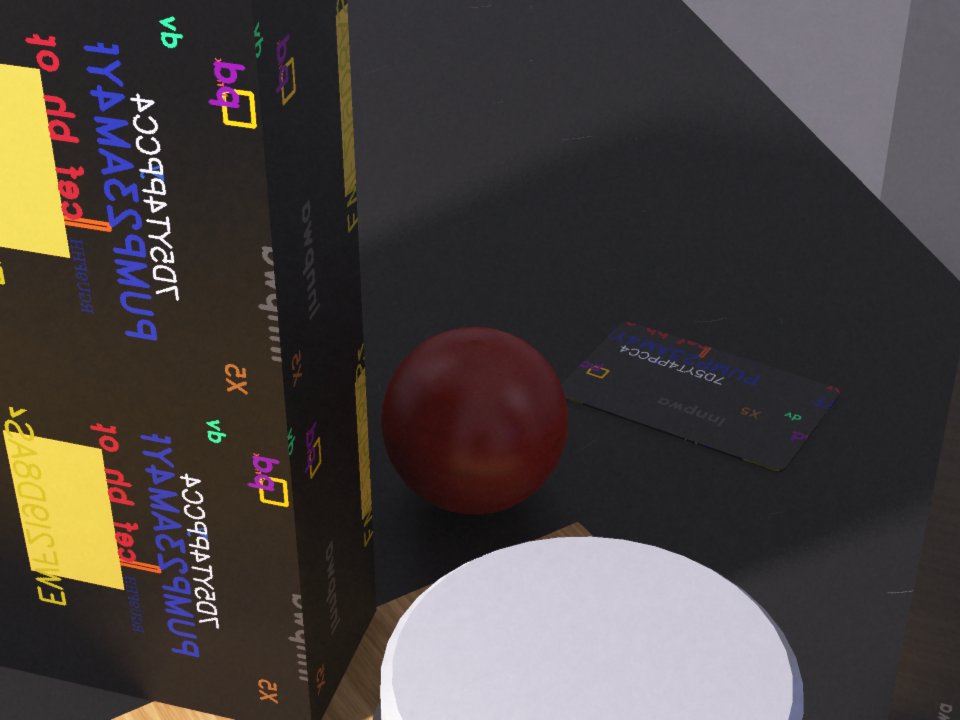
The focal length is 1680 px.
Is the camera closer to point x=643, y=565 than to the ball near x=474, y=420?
Yep.
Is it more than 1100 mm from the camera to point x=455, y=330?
Nope.
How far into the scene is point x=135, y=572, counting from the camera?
439 mm from the camera.
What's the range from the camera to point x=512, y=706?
276 mm from the camera.
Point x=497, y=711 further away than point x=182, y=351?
Nope.
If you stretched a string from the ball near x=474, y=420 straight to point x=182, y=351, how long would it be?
Best guess: 127 mm.
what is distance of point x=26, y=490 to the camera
434 mm from the camera.
